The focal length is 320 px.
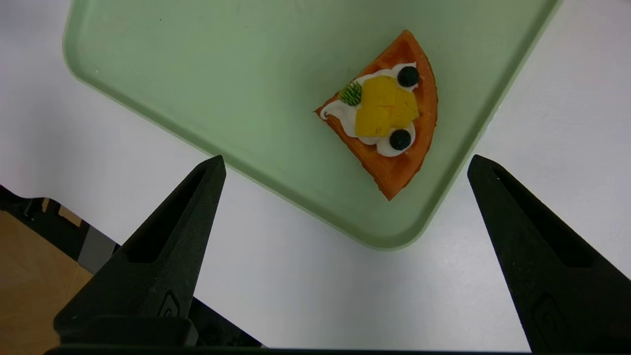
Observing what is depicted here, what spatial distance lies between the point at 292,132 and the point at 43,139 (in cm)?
29.1

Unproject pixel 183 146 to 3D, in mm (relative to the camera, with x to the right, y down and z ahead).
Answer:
(-127, -32, 301)

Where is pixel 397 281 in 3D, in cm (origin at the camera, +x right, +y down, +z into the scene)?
(6.5, 8.3, 26.2)

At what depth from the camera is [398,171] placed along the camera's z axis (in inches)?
8.53

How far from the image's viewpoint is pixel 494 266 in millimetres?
241

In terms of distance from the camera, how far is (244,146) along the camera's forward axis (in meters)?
0.283

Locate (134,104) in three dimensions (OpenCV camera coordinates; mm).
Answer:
(-179, -73, 309)

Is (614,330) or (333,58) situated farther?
(333,58)

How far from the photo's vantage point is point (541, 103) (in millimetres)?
222

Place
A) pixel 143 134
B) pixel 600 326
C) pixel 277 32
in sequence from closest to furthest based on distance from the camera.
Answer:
pixel 600 326
pixel 277 32
pixel 143 134

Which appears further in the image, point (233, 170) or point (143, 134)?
point (143, 134)

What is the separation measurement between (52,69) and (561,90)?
464mm

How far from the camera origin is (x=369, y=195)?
25.8cm

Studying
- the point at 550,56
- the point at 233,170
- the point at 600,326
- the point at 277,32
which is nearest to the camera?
the point at 600,326

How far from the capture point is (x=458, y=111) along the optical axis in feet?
0.770

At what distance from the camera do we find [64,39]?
0.314m

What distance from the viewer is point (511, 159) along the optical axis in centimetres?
23.0

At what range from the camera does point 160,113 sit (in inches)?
11.91

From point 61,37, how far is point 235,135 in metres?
0.222

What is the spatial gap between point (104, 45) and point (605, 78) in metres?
0.419

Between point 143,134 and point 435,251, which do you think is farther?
point 143,134

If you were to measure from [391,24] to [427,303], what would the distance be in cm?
22.0

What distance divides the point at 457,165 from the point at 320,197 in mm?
110
